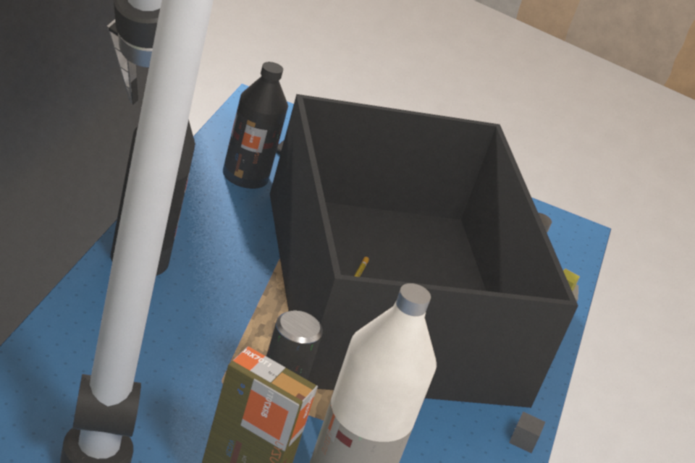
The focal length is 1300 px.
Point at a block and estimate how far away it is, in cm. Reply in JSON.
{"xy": [527, 432], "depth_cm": 155.4}
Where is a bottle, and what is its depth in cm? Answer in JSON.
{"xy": [380, 385], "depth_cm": 124.9}
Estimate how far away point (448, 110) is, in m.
3.715
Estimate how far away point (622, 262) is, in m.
3.297
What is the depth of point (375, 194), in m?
1.889
